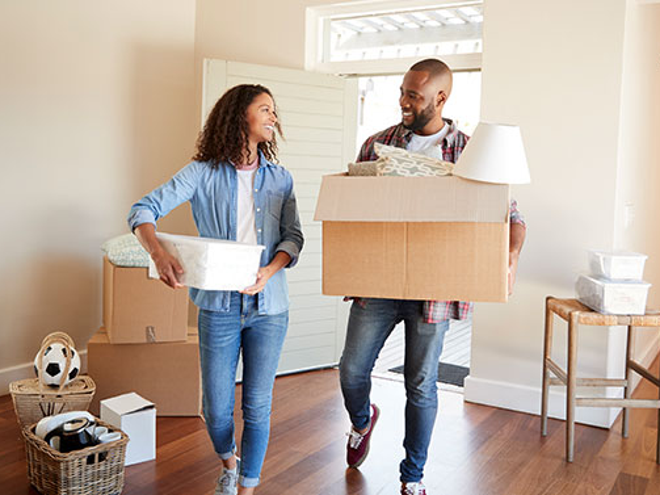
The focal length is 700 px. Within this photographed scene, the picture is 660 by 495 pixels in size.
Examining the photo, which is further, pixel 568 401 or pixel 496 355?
pixel 496 355

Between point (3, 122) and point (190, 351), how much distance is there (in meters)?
1.43

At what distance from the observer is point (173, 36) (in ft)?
13.8

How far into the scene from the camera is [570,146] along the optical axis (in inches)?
127

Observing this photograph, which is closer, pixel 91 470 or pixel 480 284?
pixel 480 284

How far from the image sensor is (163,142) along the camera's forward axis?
4212mm

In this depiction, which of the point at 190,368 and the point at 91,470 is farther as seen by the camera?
the point at 190,368

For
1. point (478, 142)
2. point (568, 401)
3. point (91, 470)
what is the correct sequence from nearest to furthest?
point (478, 142) → point (91, 470) → point (568, 401)

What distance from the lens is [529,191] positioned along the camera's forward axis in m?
3.33

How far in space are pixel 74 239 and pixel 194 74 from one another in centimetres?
130

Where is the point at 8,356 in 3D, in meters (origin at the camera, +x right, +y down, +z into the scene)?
(-1.60, 0.54, 3.49)

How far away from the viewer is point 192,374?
3.19m

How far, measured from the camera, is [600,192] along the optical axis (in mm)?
3167

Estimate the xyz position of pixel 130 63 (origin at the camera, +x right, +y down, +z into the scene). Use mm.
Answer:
(-1132, -1042, 3960)

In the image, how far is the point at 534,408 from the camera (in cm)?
335

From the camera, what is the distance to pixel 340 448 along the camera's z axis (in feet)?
9.34

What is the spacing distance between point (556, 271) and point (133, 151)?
2.43 m

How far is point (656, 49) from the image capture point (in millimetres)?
3892

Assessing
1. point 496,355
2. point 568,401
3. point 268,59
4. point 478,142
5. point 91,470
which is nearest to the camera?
point 478,142

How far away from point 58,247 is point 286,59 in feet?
5.45

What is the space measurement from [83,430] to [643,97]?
10.2 ft

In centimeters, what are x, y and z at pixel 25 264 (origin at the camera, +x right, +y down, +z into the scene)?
(-153, 9, 352)

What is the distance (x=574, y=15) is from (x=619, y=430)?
1.90 metres
